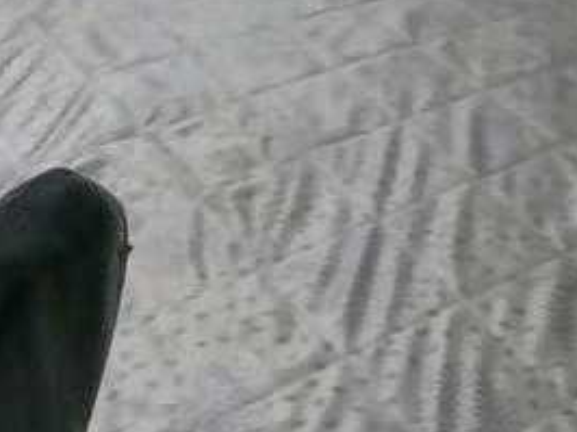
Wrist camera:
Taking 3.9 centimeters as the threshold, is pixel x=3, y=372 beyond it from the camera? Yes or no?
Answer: yes
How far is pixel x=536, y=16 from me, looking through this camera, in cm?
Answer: roughly 87.3 centimeters
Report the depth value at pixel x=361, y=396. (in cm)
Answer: roughly 52.8 centimeters
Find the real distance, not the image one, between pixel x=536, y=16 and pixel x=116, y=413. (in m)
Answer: roughly 0.588 meters
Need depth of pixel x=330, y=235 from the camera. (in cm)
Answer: roughly 63.2 centimeters
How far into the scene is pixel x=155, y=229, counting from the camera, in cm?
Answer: roughly 63.7 centimeters
